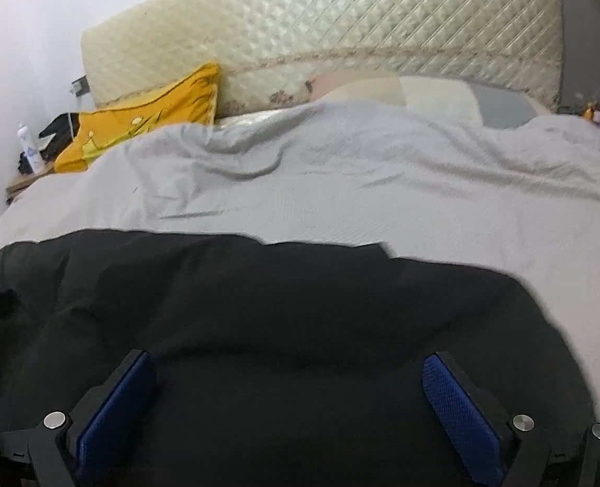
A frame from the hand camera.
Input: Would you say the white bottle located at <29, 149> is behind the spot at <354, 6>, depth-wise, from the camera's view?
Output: Yes
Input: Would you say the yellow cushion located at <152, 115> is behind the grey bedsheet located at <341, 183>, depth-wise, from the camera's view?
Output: Yes
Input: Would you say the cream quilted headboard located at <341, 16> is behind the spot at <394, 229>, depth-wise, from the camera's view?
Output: Yes
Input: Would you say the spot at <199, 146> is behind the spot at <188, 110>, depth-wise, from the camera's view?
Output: No
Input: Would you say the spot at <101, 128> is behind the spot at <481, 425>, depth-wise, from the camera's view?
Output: Yes
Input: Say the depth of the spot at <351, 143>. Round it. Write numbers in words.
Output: Fifty centimetres
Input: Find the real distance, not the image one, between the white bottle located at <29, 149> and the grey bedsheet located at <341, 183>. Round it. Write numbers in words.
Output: One hundred eighteen centimetres
